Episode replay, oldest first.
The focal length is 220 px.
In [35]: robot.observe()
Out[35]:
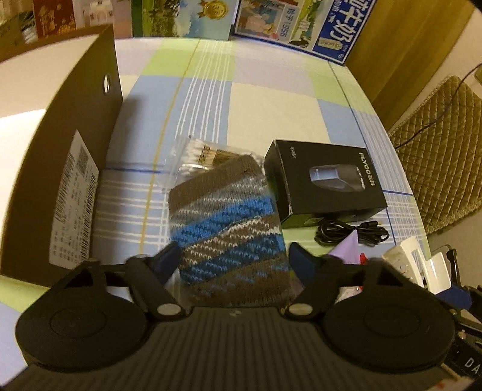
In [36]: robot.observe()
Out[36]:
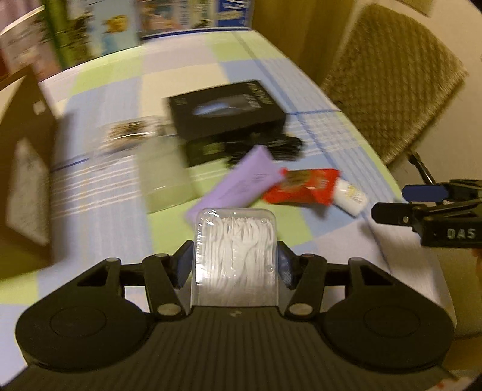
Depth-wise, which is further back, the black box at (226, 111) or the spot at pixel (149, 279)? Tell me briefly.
The black box at (226, 111).
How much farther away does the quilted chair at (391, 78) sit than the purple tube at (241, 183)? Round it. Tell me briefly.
Just about 12 inches.
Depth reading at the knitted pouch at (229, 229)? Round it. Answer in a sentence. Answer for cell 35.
The depth is 6 inches.
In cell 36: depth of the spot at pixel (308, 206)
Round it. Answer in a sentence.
Its depth is about 9 inches.
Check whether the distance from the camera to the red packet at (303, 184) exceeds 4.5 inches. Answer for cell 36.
yes
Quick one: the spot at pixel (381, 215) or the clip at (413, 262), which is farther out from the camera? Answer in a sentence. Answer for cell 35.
I think the spot at pixel (381, 215).
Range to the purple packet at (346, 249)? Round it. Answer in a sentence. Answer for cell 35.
It's roughly 7 inches from the lens.
